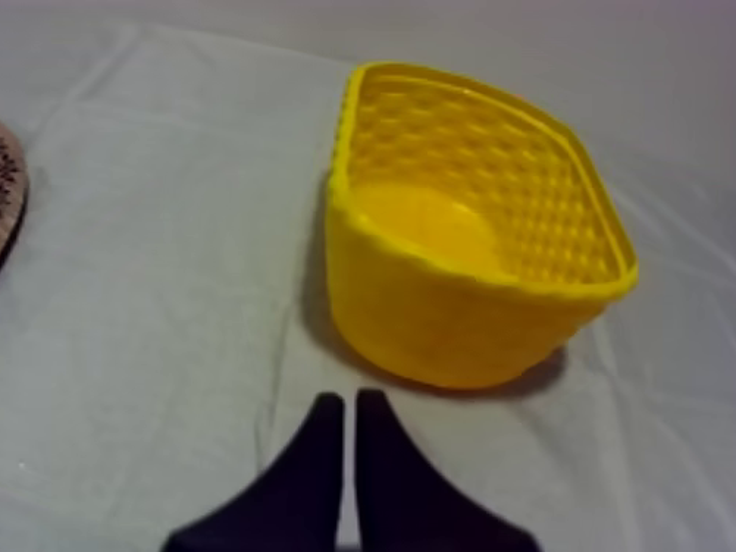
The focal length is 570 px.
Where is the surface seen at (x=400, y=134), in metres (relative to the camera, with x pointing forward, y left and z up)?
(0.432, -0.025, 0.109)

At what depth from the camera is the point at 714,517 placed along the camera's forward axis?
1.027 feet

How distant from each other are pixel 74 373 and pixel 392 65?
290 millimetres

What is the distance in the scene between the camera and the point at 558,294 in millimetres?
262

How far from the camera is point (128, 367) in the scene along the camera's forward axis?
29.2cm

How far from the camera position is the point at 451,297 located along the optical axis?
267mm

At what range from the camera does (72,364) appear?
28.1 centimetres

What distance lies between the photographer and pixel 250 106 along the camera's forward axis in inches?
19.68

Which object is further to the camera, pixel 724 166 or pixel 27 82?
pixel 724 166

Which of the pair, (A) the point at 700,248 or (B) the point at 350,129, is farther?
(A) the point at 700,248

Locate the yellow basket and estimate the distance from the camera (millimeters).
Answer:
(451, 323), 281 millimeters

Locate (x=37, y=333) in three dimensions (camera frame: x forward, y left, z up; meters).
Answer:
(0.286, 0.189, -0.033)

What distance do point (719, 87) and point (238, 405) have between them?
2.291 ft

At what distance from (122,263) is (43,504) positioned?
0.539ft

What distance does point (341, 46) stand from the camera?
61.1 cm

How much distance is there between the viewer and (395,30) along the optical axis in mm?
600

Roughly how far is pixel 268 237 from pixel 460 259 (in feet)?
0.467

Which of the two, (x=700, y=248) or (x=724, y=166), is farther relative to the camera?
(x=724, y=166)
